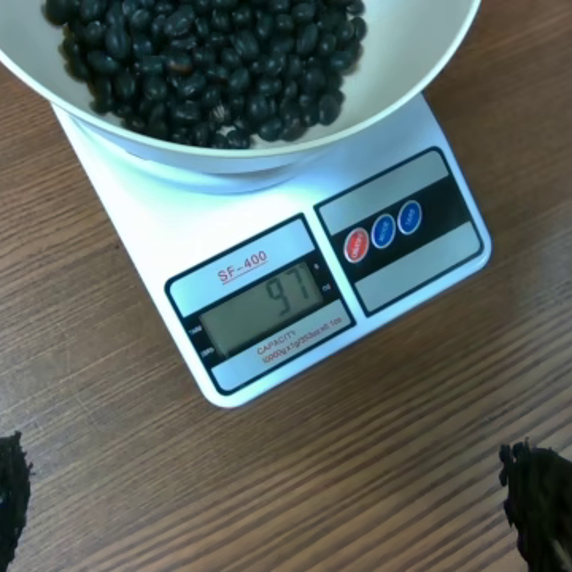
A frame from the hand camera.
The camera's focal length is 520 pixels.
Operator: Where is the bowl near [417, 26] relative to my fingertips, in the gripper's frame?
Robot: Go 49 mm right, 75 mm up and 134 mm forward.
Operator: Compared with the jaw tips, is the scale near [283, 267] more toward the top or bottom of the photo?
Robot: The scale near [283, 267] is closer to the top edge than the jaw tips.
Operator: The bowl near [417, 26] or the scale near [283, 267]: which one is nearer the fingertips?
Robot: The scale is nearer.
